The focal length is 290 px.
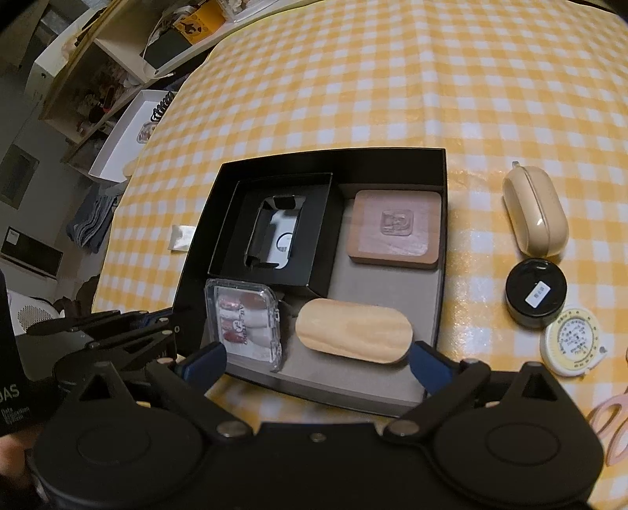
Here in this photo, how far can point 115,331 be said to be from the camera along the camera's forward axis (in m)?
0.18

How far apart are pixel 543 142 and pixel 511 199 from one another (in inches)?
3.84

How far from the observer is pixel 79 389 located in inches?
2.33

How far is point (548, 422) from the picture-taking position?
4.7cm

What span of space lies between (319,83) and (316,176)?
180 mm

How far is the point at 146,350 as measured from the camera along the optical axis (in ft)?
0.47

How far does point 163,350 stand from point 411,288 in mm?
183

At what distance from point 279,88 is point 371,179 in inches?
9.23

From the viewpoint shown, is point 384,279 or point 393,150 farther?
point 384,279

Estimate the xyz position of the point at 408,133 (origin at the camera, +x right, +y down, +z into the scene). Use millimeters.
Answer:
(89, -139, 258)

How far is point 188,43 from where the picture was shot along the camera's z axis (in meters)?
0.56

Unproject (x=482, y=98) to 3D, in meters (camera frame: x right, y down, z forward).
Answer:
(0.172, -0.184, 0.233)

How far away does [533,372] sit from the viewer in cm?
7.1

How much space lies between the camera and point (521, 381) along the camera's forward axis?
0.07 m

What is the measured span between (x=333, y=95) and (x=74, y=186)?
231.6 centimetres

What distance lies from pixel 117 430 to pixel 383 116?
0.32 m

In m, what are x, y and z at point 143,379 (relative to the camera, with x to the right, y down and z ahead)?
(-0.056, 0.034, 0.077)

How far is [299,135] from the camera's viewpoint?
0.31m

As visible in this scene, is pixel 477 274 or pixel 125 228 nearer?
pixel 477 274

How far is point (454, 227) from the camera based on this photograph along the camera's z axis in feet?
0.73

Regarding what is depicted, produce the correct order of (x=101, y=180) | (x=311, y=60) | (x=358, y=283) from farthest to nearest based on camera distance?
(x=101, y=180), (x=311, y=60), (x=358, y=283)

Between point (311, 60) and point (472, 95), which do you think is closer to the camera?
point (472, 95)

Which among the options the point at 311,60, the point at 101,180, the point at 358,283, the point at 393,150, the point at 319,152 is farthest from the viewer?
the point at 101,180
